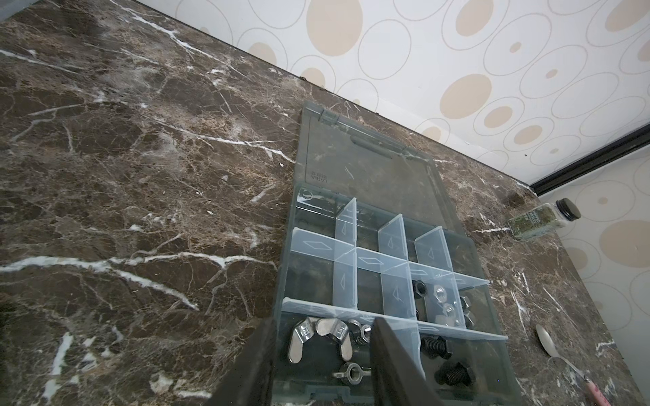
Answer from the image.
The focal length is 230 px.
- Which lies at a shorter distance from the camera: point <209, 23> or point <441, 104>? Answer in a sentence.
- Between point <441, 104> and point <209, 23>, the nearer to the camera turns out to be point <209, 23>.
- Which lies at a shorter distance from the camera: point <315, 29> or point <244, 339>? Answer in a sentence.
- Between point <244, 339> and point <315, 29>, the nearer to the camera turns out to be point <244, 339>.
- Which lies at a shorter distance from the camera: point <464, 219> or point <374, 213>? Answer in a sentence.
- Between point <374, 213> and point <464, 219>, the nearer to the camera turns out to be point <374, 213>.
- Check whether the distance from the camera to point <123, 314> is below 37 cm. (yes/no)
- Yes
